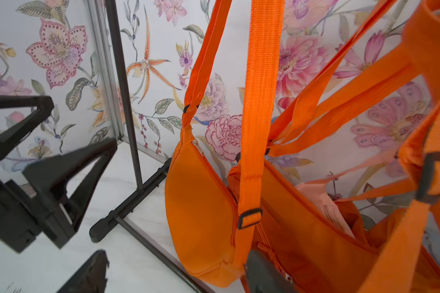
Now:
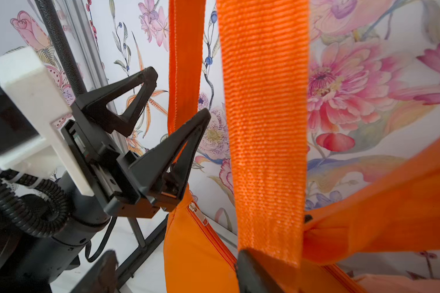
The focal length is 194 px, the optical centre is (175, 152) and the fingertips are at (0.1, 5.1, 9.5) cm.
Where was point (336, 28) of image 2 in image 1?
[296, 25]
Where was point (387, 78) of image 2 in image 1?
[320, 60]
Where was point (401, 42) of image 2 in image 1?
[328, 38]
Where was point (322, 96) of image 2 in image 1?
[284, 70]
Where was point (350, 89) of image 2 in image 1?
[301, 66]
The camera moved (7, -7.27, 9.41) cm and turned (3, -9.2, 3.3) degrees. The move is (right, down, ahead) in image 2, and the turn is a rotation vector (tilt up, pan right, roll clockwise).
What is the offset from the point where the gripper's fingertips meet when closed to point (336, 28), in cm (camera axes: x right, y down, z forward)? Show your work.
Same point in image 1: (296, 25)
Lens distortion: small, but non-square pixels can throw off triangulation
Depth ~ 20.4 cm
Right of the camera ~ 17.0 cm
Down from the camera ~ -12.1 cm
From the fingertips = (right, down, depth) - fingertips = (17.0, -12.1, 20.4) - (0.1, 5.1, 9.5) = (16.9, -17.2, 10.9) cm
Between the fingers? no
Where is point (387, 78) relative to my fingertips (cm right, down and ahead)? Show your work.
Same point in image 1: (320, 60)
Lens distortion: small, but non-square pixels can throw off triangulation
Depth ~ 19.6 cm
Right of the camera ~ 21.5 cm
Down from the camera ~ -7.0 cm
From the fingertips = (right, down, depth) - fingertips = (21.5, -7.0, 19.6) - (0.1, 5.1, 9.5) = (21.4, -12.1, 10.1) cm
Between the fingers? no
